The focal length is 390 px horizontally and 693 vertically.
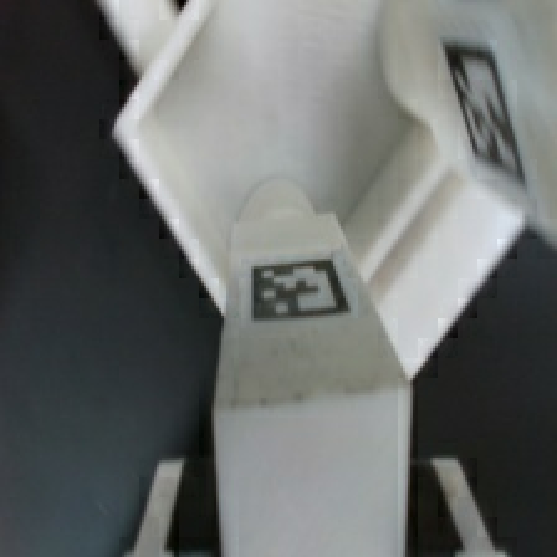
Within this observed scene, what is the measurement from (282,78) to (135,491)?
0.113 meters

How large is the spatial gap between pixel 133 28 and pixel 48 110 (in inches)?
1.54

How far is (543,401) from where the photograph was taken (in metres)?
0.180

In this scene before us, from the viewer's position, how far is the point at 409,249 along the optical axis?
0.425 ft

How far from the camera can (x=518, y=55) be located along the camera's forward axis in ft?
0.237

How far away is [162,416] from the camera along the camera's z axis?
0.161 m

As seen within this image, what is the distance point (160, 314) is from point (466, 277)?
11.1 centimetres

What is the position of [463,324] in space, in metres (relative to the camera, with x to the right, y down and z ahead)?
(0.077, 0.012, 0.168)

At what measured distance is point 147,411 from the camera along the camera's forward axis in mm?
160

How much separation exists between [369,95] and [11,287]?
13.7cm

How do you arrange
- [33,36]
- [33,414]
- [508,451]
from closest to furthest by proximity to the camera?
[33,36], [33,414], [508,451]

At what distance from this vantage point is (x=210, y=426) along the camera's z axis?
16.4 cm

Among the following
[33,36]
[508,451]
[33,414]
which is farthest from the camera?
[508,451]

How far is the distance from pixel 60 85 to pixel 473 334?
16.9cm

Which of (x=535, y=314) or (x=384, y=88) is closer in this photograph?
(x=384, y=88)

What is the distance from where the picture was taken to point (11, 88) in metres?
0.131

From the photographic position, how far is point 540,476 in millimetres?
187

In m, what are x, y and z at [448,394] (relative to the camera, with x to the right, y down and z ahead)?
(0.073, 0.030, 0.174)

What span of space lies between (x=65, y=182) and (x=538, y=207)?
142 millimetres

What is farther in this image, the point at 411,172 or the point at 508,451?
the point at 508,451

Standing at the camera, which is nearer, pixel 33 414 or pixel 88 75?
pixel 88 75

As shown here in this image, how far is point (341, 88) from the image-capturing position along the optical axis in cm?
14.3

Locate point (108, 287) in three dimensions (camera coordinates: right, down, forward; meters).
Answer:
(-0.066, 0.003, 0.148)
